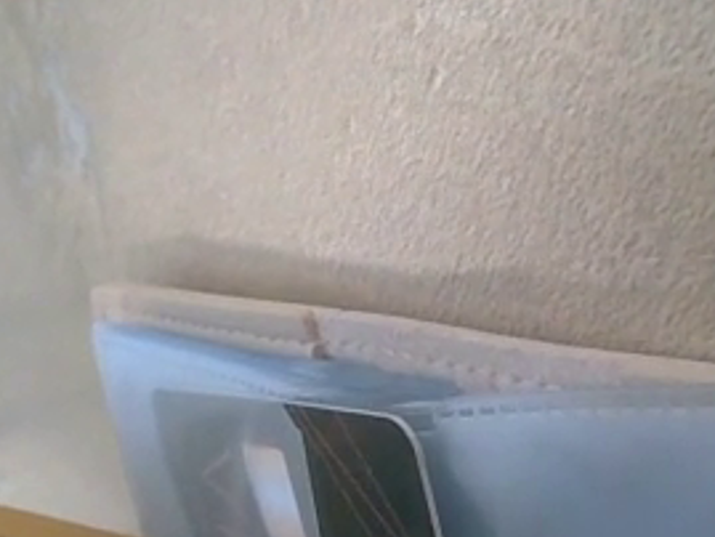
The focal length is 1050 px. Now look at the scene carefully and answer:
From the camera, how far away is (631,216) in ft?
0.246

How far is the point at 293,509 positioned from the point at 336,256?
0.087 ft

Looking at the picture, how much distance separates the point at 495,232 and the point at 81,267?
111mm

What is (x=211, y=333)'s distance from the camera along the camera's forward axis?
13.2 centimetres

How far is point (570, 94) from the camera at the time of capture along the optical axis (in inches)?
3.05

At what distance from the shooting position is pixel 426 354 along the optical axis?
0.328 ft

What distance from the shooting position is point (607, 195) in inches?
3.01

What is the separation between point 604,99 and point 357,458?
0.039m

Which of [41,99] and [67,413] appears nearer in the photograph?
[41,99]

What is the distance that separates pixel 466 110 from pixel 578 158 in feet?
0.043

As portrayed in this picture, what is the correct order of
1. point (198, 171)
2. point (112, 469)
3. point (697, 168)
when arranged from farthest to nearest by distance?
point (112, 469), point (198, 171), point (697, 168)

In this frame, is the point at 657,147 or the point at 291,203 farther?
the point at 291,203

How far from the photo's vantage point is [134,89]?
0.145 m

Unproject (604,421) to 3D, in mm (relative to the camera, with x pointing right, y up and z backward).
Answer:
(18, -11, -76)

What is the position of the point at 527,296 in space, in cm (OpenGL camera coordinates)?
(1.4, -0.2, -8.6)

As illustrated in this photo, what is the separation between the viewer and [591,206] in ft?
0.256

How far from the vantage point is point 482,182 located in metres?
0.088

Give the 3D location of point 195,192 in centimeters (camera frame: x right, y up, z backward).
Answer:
(-2.0, 0.9, -13.6)

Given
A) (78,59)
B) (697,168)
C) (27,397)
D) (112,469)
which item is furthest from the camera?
(27,397)

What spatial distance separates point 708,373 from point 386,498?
0.034 meters

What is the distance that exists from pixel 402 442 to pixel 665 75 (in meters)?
0.039

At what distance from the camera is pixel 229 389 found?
0.357ft

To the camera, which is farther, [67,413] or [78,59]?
[67,413]
